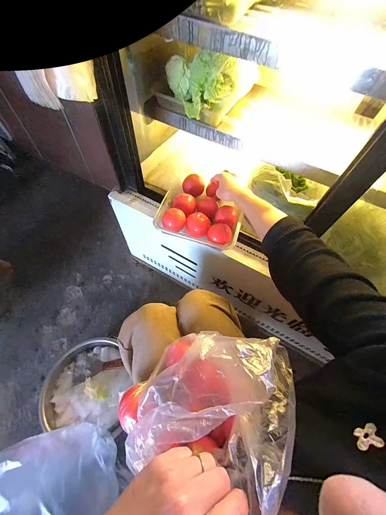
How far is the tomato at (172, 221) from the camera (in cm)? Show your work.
Edges: (161, 220), (186, 220)
Real span ≈ 7.0 cm
Span in pixels = 186 - 161 = 25 px
Focal length ≈ 210 px
Depth = focal length × real span / span in pixels = 210 × 7.0 / 25 = 58.8 cm
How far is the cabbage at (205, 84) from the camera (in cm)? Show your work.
Edges: (167, 84), (234, 84)
Real span ≈ 17.3 cm
Span in pixels = 234 - 167 = 67 px
Depth = focal length × real span / span in pixels = 210 × 17.3 / 67 = 54.2 cm
